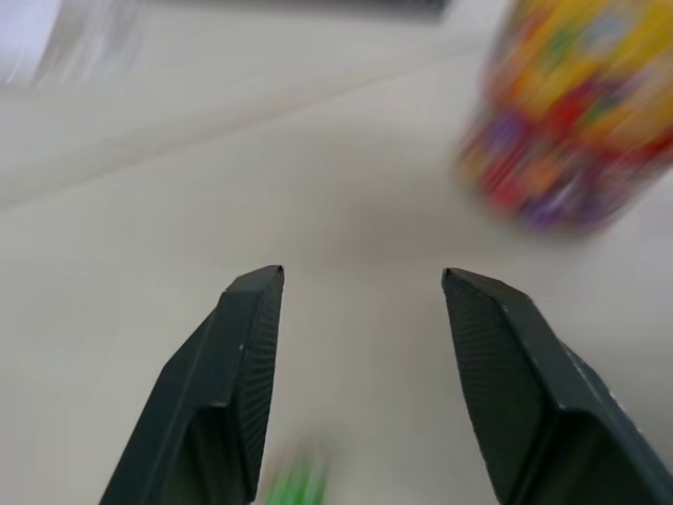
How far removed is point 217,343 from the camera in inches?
2.60

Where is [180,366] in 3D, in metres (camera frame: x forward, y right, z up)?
(0.064, -0.024, -0.017)

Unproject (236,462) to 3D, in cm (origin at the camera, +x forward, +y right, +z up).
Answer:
(6.4, -1.6, -3.3)

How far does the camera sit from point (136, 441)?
58 mm

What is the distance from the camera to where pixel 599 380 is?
6.2 cm

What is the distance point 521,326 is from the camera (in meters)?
0.068

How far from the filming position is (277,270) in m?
0.093

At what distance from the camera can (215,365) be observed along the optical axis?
0.063 m

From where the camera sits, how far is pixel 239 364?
63 millimetres

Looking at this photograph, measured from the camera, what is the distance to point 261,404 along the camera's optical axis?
2.82 inches

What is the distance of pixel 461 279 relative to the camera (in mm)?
91

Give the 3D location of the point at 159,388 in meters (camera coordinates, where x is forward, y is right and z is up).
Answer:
(0.062, -0.027, -0.020)

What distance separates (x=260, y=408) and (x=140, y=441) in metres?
0.020
